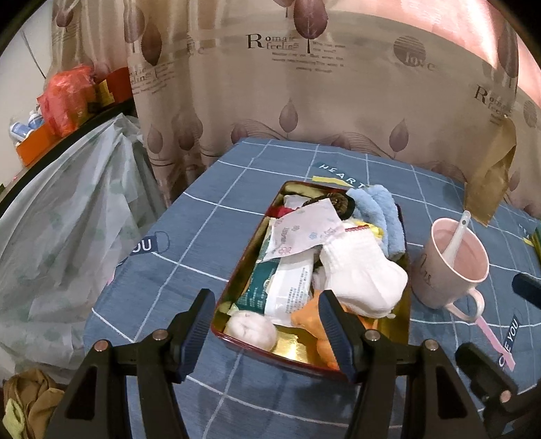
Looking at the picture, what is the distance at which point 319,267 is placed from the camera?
0.211 meters

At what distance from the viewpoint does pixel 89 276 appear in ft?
1.604

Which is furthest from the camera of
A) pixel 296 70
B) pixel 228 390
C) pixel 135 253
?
pixel 296 70

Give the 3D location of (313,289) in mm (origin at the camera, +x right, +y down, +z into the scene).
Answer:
(42, 67, 197)

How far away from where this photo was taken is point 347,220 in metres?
0.228

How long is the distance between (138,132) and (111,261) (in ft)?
1.480

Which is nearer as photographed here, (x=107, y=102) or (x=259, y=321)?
(x=259, y=321)

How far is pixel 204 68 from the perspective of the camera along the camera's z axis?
414 mm

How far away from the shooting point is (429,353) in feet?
0.173

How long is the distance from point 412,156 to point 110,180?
87.3 cm

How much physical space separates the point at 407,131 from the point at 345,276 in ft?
1.535

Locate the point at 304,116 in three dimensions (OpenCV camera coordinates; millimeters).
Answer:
(86, -262, 491)

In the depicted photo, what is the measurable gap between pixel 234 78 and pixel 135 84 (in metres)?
0.261

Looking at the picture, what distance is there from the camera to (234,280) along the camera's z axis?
0.200 meters

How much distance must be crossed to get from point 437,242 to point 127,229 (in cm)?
76.3

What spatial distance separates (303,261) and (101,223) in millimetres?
646

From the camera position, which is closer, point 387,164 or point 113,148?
point 387,164

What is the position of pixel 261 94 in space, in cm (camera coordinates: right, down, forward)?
(-2.2, -32.3, 48.2)

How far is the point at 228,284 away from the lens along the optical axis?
7.57 inches

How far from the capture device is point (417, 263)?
0.218m

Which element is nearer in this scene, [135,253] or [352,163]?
[135,253]

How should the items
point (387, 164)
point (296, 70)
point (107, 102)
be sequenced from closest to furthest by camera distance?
point (296, 70) → point (387, 164) → point (107, 102)

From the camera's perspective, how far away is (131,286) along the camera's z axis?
23.5 cm
